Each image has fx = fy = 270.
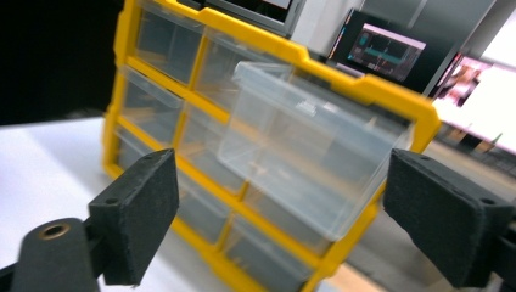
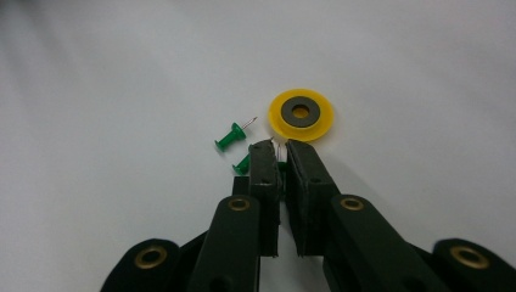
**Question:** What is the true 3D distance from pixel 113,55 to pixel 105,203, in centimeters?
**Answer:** Roughly 9.6 centimetres

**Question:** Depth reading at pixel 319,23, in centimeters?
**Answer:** Roughly 15.9 centimetres

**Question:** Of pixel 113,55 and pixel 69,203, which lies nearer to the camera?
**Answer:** Pixel 69,203

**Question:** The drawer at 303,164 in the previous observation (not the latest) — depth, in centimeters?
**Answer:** Roughly 18.0 centimetres

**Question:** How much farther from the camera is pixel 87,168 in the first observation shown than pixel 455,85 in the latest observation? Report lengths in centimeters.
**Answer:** 33.0 centimetres

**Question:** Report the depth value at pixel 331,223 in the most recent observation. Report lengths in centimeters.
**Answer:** Roughly 6.5 centimetres

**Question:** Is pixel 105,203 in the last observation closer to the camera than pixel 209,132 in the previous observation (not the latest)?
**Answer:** Yep

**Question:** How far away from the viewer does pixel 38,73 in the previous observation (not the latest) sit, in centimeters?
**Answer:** Roughly 118.0 centimetres

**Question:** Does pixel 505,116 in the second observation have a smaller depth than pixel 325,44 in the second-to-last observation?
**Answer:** Yep

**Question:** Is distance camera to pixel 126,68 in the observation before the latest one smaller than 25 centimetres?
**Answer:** Nope

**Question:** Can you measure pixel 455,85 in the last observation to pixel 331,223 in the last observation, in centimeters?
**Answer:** Roughly 11.2 centimetres

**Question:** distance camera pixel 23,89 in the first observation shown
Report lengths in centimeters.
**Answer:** Roughly 116.7 centimetres

